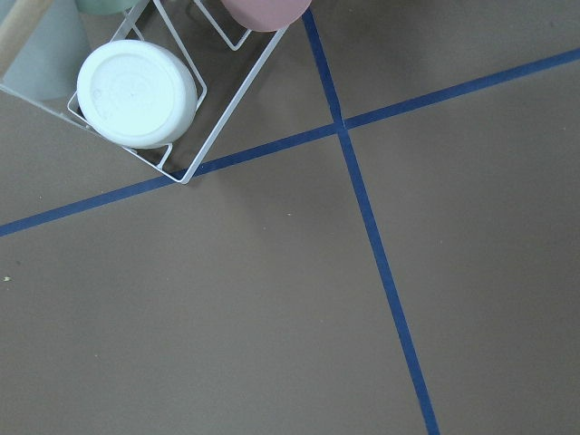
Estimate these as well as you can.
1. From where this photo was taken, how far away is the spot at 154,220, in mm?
Relative to the camera, the spot at 154,220 sits at a depth of 391 mm.
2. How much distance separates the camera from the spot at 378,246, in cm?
The spot at 378,246 lies at roughly 37.7 cm from the camera.
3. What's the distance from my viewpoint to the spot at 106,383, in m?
From where the picture was taken, the spot at 106,383 is about 0.390 m away.
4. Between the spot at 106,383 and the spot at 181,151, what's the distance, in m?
distance from the spot at 106,383 to the spot at 181,151 is roughly 0.226 m
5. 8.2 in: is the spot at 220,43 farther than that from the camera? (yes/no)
Yes
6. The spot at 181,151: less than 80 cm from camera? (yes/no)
Yes
